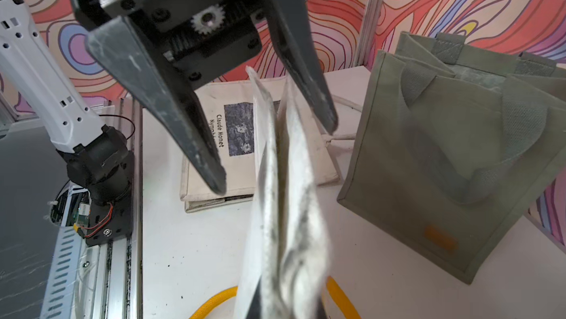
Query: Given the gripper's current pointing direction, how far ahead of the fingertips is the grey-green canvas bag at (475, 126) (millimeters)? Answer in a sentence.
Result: Along where the gripper points, the separation between its tips and the grey-green canvas bag at (475, 126) is 261 millimeters.
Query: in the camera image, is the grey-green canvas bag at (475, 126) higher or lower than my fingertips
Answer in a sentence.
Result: The grey-green canvas bag at (475, 126) is higher in the camera image.
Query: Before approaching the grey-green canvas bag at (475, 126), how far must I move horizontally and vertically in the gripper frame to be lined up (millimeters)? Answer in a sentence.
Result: The in-plane displacement from the gripper axis to the grey-green canvas bag at (475, 126) amounts to 243 millimeters to the right and 67 millimeters down.
